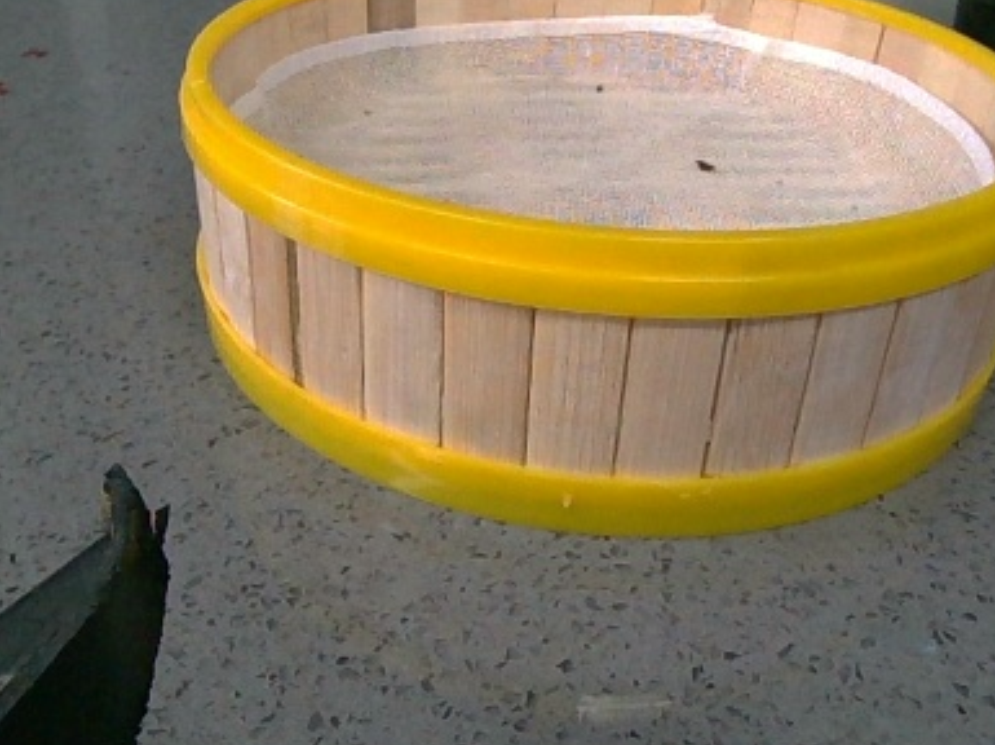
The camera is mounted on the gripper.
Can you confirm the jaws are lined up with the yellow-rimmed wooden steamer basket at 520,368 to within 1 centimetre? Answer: No.
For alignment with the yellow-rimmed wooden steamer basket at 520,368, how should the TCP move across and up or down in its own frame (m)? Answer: 0.003 left / 0.032 down
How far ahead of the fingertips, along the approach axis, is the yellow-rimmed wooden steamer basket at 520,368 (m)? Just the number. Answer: 0.087
